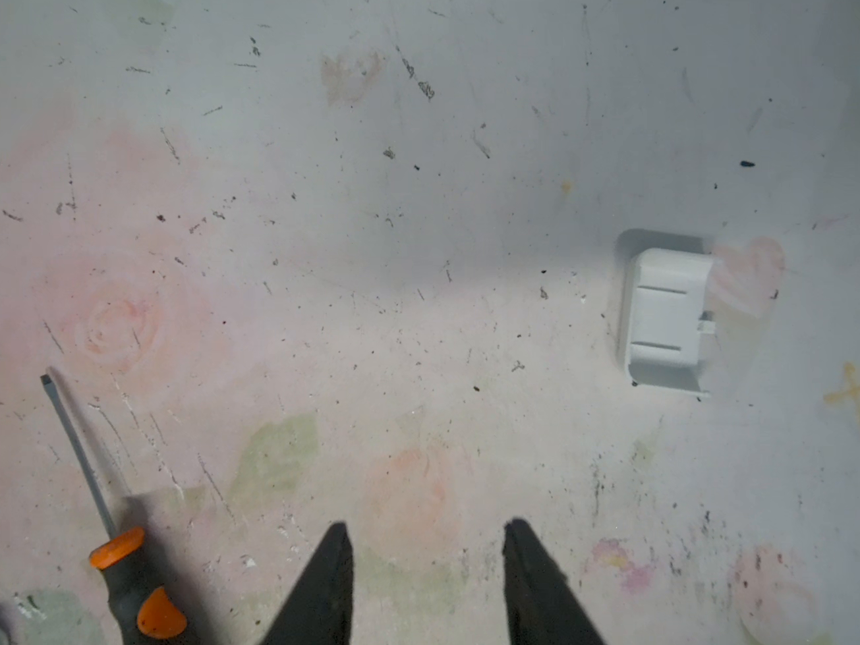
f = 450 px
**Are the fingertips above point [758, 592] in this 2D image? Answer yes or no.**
Yes.

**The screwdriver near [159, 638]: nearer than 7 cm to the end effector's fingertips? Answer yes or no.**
No.

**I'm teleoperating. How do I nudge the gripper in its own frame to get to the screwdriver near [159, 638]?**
10.4 cm left, 10.9 cm down, 4.0 cm forward.

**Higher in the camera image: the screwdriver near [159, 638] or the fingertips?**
The fingertips.

